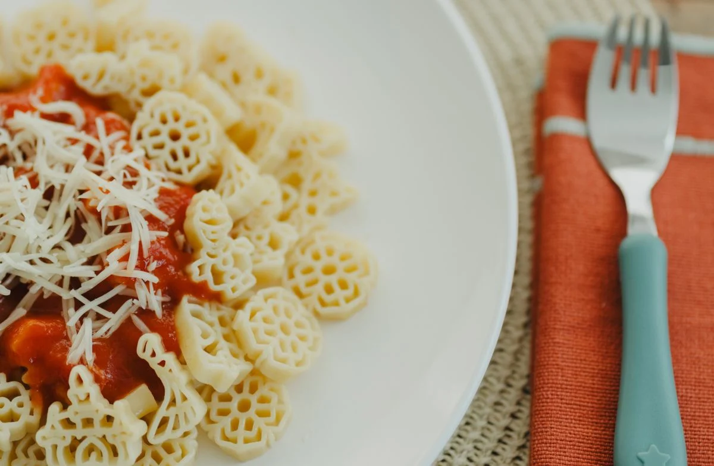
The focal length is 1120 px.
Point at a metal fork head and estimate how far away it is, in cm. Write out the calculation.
Position in the image: (633, 108)
Endpoints: (629, 209), (635, 16)
Span in the image = √((635 − 629)² + (209 − 16)²) = 193 px
Physical span ≈ 5.3 cm
Depth = focal length × physical span ÷ span in the image = 1120 × 5.3 ÷ 193 = 30.8 cm
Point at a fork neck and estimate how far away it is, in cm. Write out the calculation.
Position in the image: (639, 212)
Endpoints: (633, 189), (645, 233)
Span in the image = √((645 − 633)² + (233 − 189)²) = 46 px
Physical span ≈ 1.2 cm
Depth = focal length × physical span ÷ span in the image = 1120 × 1.2 ÷ 46 = 29.2 cm
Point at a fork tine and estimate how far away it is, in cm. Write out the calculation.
Position in the image: (666, 63)
Endpoints: (663, 18), (667, 92)
Span in the image = √((667 − 663)² + (92 − 18)²) = 74 px
Physical span ≈ 2.1 cm
Depth = focal length × physical span ÷ span in the image = 1120 × 2.1 ÷ 74 = 31.8 cm
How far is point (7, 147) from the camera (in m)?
0.269
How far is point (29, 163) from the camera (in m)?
0.266
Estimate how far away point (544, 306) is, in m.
0.284
